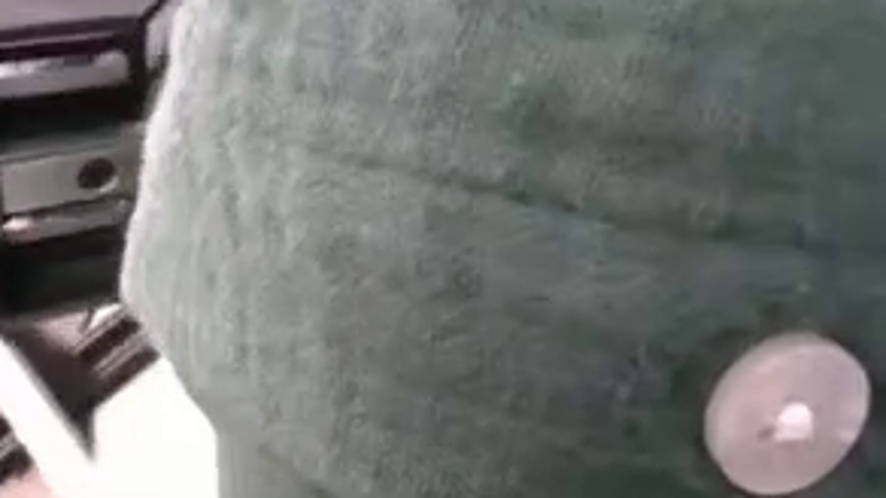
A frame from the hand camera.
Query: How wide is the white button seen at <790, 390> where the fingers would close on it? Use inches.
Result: 0.5in.
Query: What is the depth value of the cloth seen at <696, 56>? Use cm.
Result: 7.0cm.
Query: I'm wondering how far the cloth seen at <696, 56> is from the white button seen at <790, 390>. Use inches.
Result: 1.0in.
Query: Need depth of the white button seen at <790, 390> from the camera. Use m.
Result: 0.074m.
